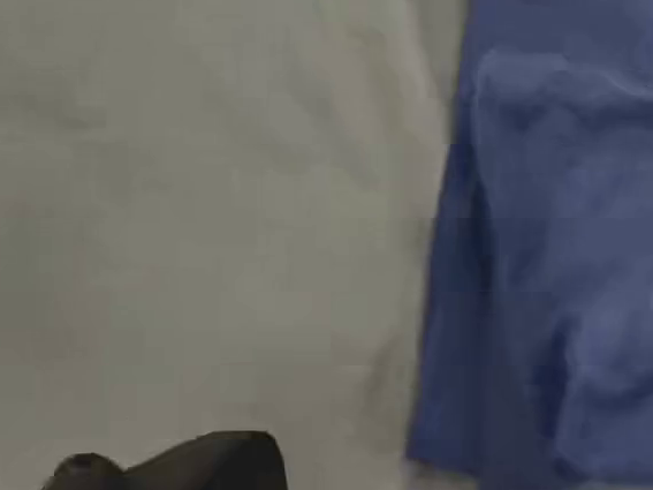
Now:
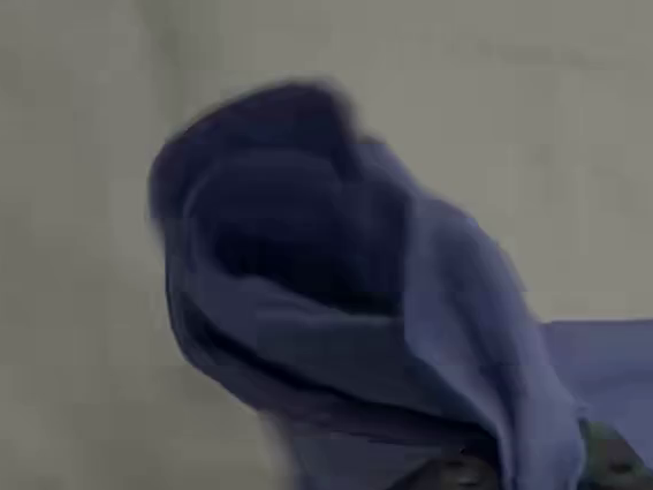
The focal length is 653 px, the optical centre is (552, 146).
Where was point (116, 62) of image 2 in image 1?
out of view
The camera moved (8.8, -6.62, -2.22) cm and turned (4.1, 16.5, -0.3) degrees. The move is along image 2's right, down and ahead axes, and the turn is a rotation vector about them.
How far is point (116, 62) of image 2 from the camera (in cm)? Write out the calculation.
Same point in image 1: out of view, so can't triangulate
Depth ~ 28.0 cm
